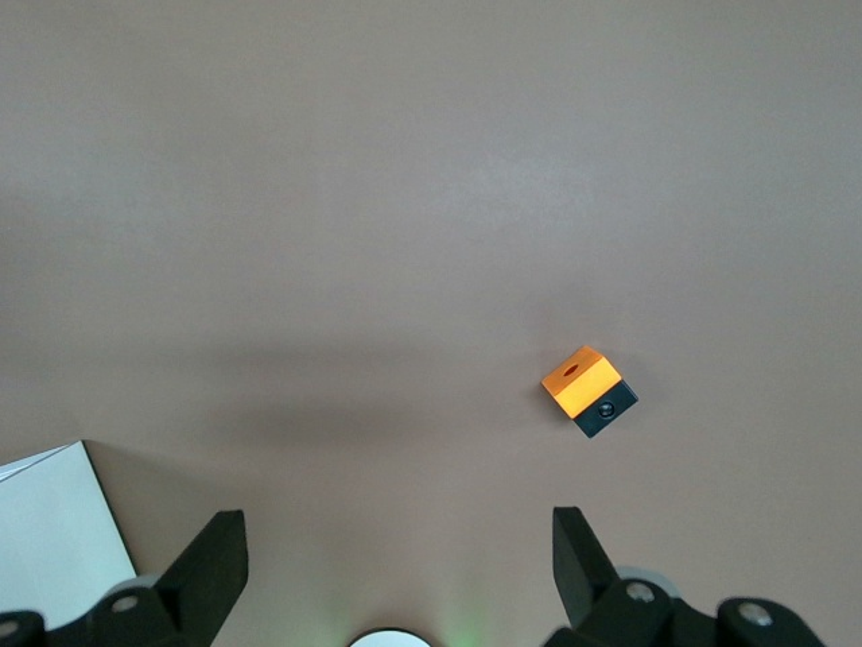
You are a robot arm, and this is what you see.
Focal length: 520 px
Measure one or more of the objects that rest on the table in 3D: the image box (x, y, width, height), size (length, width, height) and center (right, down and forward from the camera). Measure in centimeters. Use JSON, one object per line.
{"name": "orange and black block", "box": [541, 346, 96, 92], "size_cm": [7.3, 7.1, 7.9], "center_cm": [18.0, 7.4, 61.1]}

